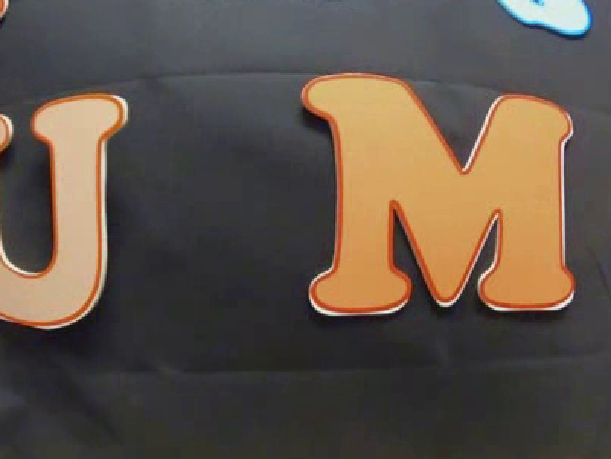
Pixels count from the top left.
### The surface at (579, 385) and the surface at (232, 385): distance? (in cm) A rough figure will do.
53

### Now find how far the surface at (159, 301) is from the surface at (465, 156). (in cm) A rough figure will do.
43

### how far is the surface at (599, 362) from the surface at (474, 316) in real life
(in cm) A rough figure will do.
26

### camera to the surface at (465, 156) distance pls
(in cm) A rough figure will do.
59

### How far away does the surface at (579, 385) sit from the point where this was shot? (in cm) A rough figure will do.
63

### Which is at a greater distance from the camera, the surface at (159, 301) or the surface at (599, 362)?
surface at (599, 362)

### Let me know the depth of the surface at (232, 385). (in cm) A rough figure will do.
56

